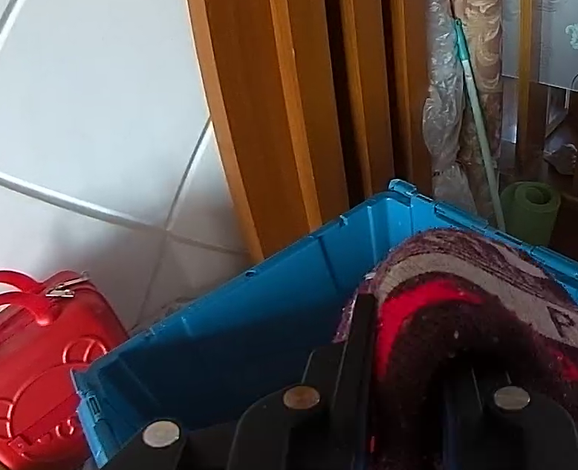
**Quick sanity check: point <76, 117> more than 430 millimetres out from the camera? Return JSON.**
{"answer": true}

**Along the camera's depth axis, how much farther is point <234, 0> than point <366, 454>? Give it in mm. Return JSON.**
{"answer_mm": 561}

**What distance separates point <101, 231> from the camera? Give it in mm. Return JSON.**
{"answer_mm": 758}

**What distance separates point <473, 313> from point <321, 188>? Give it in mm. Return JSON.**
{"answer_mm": 771}

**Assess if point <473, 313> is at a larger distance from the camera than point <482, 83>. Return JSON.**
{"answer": false}

